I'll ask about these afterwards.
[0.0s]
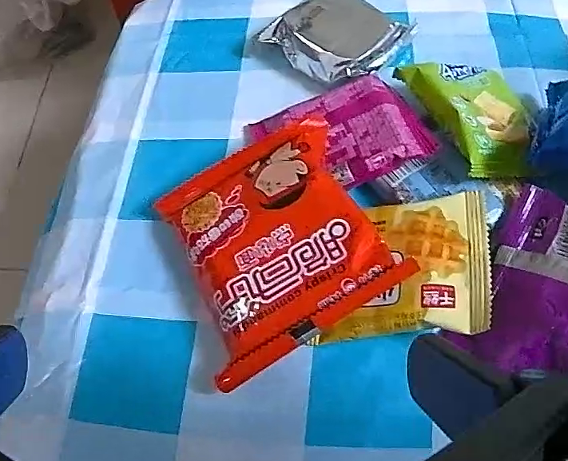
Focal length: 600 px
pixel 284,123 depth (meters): 0.31
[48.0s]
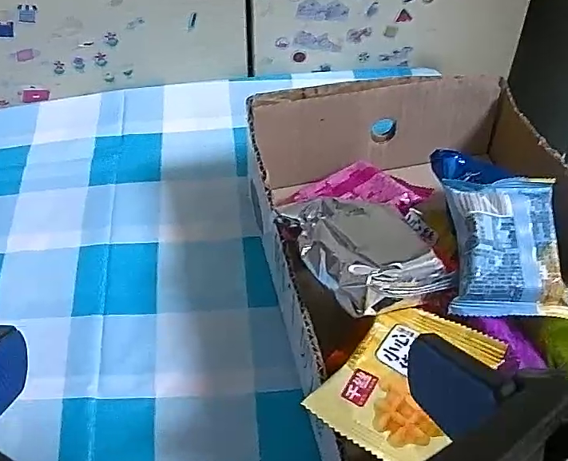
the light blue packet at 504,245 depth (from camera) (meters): 0.29
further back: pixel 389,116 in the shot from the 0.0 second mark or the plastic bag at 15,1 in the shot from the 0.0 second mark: plastic bag at 15,1 in the shot from the 0.0 second mark
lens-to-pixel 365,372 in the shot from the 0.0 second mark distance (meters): 0.25
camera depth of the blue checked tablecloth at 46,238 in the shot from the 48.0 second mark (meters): 0.38
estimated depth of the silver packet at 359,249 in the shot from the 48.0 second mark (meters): 0.27
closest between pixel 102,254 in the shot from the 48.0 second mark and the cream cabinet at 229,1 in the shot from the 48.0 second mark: pixel 102,254 in the shot from the 48.0 second mark
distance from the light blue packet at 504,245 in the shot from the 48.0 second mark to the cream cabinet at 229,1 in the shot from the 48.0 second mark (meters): 0.28
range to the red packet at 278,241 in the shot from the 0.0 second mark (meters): 0.25
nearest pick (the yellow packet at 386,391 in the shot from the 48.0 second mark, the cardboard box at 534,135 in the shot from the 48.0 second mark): yellow packet
